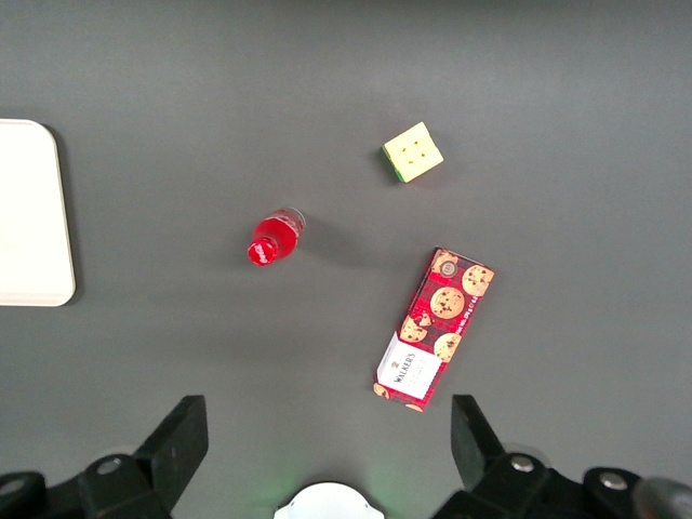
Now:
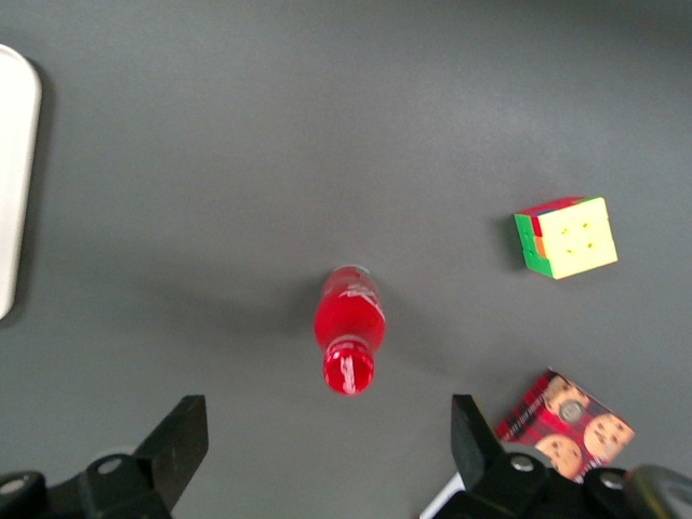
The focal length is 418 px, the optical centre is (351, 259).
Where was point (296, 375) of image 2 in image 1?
[268, 290]
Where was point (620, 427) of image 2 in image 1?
[484, 272]
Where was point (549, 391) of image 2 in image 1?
[434, 260]
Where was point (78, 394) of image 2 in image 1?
[132, 335]
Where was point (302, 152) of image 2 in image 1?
[230, 141]
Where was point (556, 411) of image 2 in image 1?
[438, 271]
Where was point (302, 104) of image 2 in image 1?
[221, 108]
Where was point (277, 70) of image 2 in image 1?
[199, 90]
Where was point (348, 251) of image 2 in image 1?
[278, 198]
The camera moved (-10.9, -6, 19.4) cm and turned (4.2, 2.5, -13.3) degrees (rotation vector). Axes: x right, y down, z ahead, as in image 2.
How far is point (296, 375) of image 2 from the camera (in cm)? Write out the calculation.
Same point in image 1: (268, 290)
Lens distortion: small
Without the rotation = (268, 290) rotated by (-4.2, -2.5, 13.3) degrees = (240, 299)
Disparity in y = 299 − 375 = -76 px
Pixels from centre = 299 − 259 = 40 px
Depth = (focal length × move down − pixels from centre × move ahead) ÷ disparity = (418 × (-6) − 40 × 19.4) ÷ (-76) = (-2508 − 776) ÷ (-76) = -3284 ÷ (-76) = 43.2 cm
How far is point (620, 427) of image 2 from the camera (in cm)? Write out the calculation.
Same point in image 1: (484, 272)
Lens distortion: small
Without the rotation = (484, 272) rotated by (-4.2, -2.5, 13.3) degrees = (455, 330)
Disparity in x = 455 − 620 = -165 px
Pixels from centre = 455 − 351 = 104 px
Depth = (focal length × move right − pixels from centre × move ahead) ÷ disparity = (418 × (-10.9) − 104 × 19.4) ÷ (-165) = (-4556.2 − 2017.6) ÷ (-165) = -6573.8 ÷ (-165) = 39.8 cm
